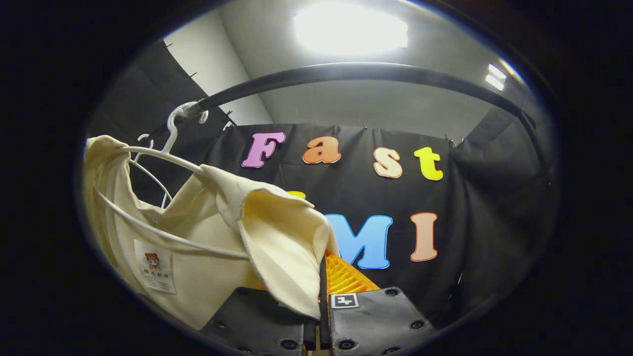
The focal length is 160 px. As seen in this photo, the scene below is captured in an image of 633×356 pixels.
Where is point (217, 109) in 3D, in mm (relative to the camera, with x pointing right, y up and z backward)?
(-864, 707, -1016)

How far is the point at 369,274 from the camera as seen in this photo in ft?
1.676

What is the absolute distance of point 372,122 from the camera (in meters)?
2.401

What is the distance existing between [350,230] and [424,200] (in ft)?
1.369

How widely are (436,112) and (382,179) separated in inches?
86.67

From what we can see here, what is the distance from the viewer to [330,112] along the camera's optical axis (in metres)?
2.398

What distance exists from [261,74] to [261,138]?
1749 millimetres

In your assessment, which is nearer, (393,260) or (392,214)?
(393,260)

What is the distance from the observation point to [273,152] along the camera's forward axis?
0.970 meters

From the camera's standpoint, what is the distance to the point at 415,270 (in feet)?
1.579

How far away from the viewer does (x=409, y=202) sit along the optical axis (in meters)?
0.672

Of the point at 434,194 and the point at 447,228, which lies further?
the point at 434,194

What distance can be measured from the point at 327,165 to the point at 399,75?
782 millimetres

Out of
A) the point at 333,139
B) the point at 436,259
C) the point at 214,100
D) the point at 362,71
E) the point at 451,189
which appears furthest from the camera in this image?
the point at 333,139

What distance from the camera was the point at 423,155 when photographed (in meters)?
0.826

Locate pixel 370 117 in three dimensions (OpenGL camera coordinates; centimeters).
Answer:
(86.3, 119.4, -231.9)

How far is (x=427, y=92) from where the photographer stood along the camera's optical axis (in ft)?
4.949

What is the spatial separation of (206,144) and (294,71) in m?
1.222

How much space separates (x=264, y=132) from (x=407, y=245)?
3.908 ft

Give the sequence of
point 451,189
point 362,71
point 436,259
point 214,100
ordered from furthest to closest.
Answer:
point 451,189 → point 436,259 → point 214,100 → point 362,71

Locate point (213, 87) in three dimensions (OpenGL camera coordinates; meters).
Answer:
(-1.354, 1.384, -1.339)

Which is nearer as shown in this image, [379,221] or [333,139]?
[379,221]

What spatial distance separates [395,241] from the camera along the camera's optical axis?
0.576 metres
